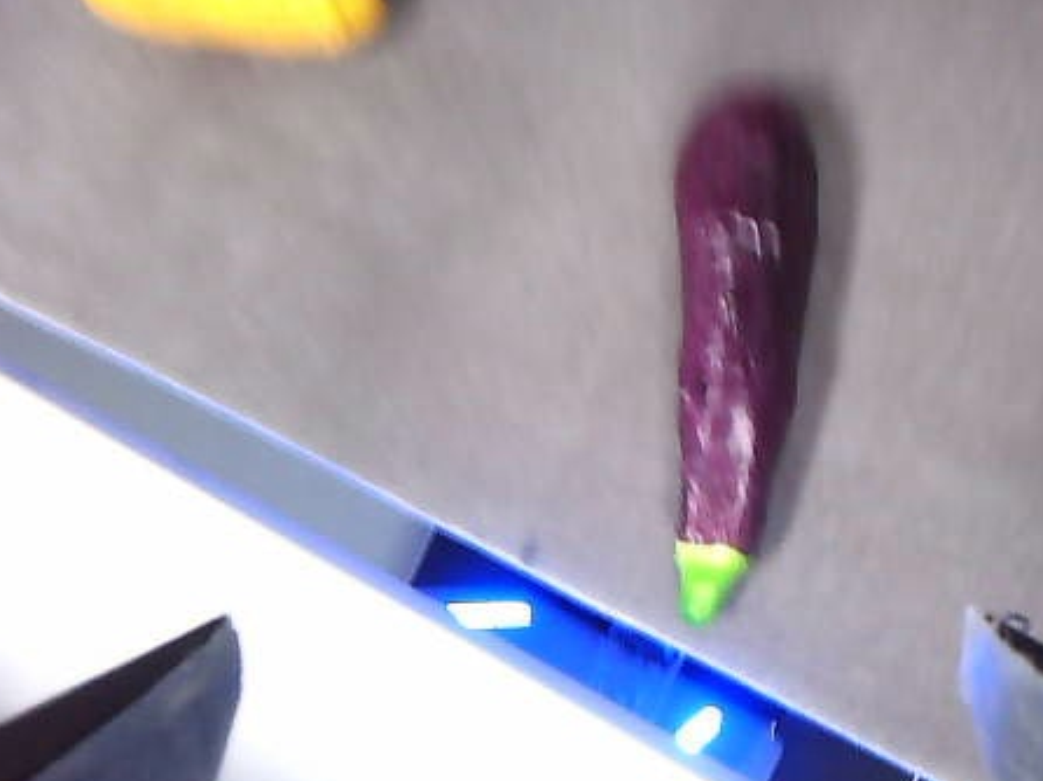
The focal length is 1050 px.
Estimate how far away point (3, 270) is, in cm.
45.1
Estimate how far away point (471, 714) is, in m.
0.374
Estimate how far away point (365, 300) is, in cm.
39.3
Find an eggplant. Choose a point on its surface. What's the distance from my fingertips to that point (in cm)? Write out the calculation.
Where the fingertips would meet: at (616, 642), depth ≈ 13.4 cm
Eggplant: at (747, 162), depth ≈ 31.2 cm
Ahead = object depth - fingertip depth = 31.2 - 13.4 = 17.8 cm
Right of the fingertips ≈ 3.8 cm
Down from the fingertips ≈ -10.8 cm
Total distance = √(ahead² + right² + down²) = √(17.8² + 3.8² + (-10.8)²) = 21.2 cm
